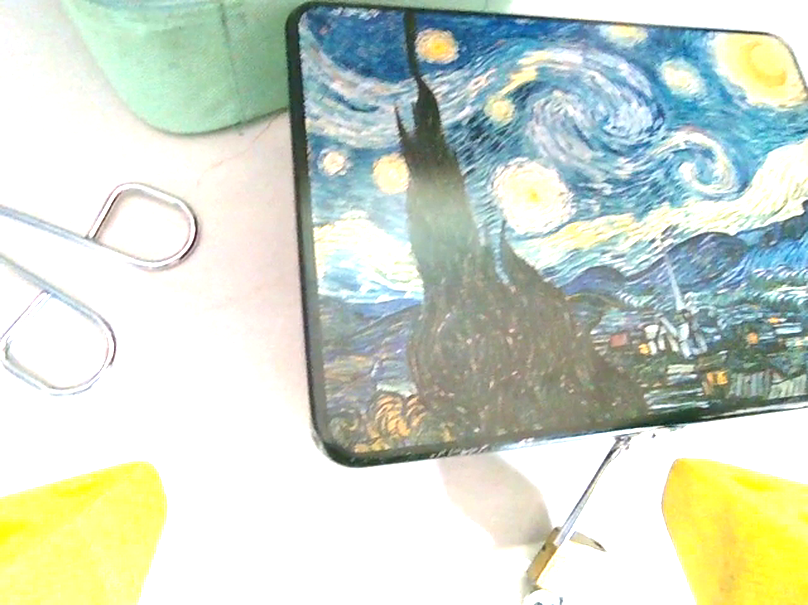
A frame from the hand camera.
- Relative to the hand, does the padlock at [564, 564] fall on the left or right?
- Right, judging by the image.
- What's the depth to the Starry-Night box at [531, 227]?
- About 18.6 centimeters from the camera.
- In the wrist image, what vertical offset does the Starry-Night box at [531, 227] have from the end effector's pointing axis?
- A correction of 1.4 centimeters up.
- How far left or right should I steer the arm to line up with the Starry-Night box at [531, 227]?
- For the Starry-Night box at [531, 227]: 4.4 centimeters right.
